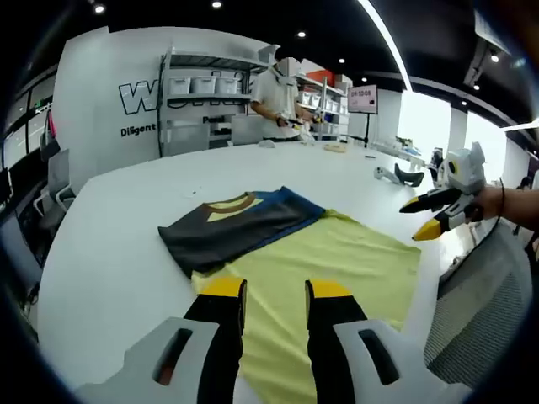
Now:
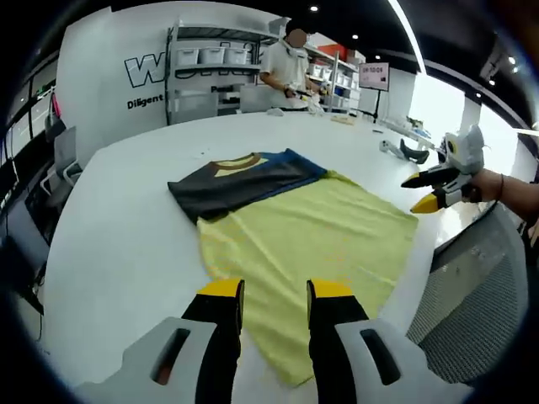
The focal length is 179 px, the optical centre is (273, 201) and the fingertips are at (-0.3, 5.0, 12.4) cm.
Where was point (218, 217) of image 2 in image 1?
[213, 270]
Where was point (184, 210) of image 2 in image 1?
[177, 262]
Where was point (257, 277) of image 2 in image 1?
[257, 334]
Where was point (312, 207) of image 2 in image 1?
[311, 252]
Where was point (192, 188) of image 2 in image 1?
[184, 236]
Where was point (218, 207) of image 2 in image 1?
[213, 260]
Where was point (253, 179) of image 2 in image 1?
[248, 224]
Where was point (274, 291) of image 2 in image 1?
[275, 348]
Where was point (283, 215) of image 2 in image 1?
[282, 265]
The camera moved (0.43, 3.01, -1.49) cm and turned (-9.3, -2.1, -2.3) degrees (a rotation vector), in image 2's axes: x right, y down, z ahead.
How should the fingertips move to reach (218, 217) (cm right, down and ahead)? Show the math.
Match in image 1: (213, 270)
Lens distortion: too large to triangulate
Estimated depth ≈ 26.2 cm
Right of the camera ≈ -8.4 cm
Down from the camera ≈ 2.4 cm
Offset = (right, down, depth) - fingertips = (-8.4, 2.4, 26.2) - (-0.3, 5.0, 12.4) = (-8.1, -2.6, 13.8) cm
Between the fingers? no
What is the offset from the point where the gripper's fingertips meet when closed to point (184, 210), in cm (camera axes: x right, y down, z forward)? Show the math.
Match in image 1: (177, 262)
Lens distortion: too large to triangulate
Estimated depth ≈ 25.8 cm
Right of the camera ≈ -14.1 cm
Down from the camera ≈ 1.4 cm
Offset = (right, down, depth) - fingertips = (-14.1, 1.4, 25.8) - (-0.3, 5.0, 12.4) = (-13.8, -3.6, 13.4) cm
Between the fingers? no
